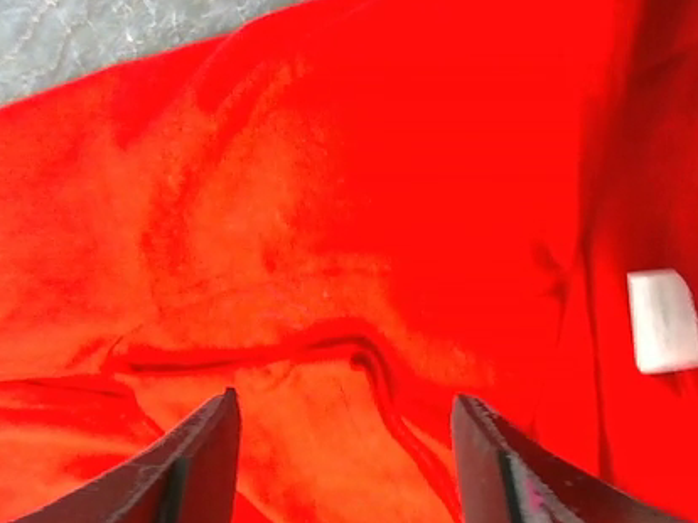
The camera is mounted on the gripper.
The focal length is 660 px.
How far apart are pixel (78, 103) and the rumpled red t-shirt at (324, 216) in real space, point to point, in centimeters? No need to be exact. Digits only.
12

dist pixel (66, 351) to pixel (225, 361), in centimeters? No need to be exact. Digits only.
9

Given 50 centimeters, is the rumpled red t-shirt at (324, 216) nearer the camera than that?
Yep

